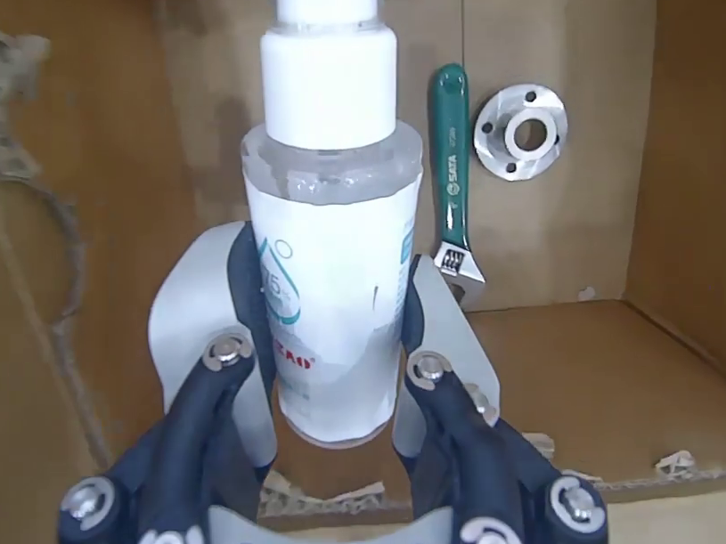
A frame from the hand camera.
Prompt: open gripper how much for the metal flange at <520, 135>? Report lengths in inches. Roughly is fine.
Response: 2

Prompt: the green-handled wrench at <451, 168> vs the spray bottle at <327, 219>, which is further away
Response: green-handled wrench

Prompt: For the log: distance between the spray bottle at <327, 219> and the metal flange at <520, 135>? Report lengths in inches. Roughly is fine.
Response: 9

